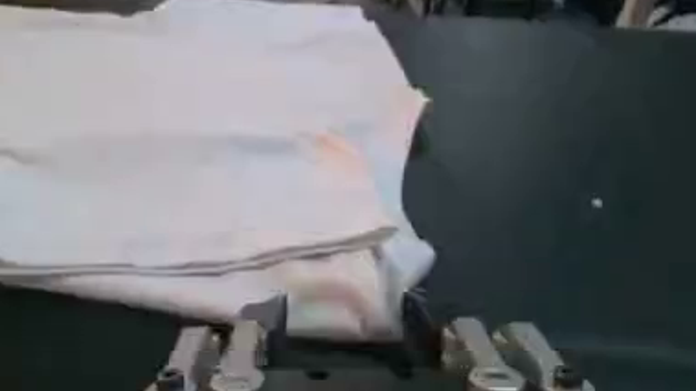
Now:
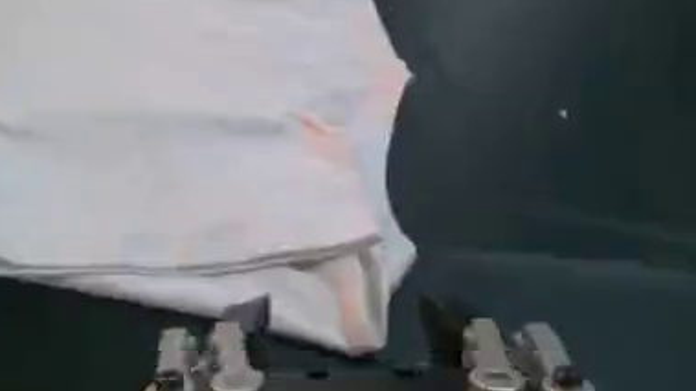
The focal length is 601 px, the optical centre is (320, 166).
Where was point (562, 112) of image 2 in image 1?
[598, 199]
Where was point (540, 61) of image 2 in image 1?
[558, 139]
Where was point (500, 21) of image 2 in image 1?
[501, 97]
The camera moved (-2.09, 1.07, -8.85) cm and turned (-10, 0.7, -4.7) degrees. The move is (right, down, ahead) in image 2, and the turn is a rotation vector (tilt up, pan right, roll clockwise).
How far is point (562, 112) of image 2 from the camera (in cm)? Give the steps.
In image 1: (598, 199)
Lens distortion: small
With the camera's turn undone = (598, 199) rotated by (10, -0.7, 4.7) degrees = (590, 116)
Parallax in x = 590 - 562 = 28 px
Pixels from centre = 590 - 320 = 270 px
Depth = (focal length * move right - pixels from centre * move ahead) / parallax = (601 * (-2.09) - 270 * (-8.85)) / 28 = (-1256.09 - (-2389.5)) / 28 = 1133.41 / 28 = 40.5 cm
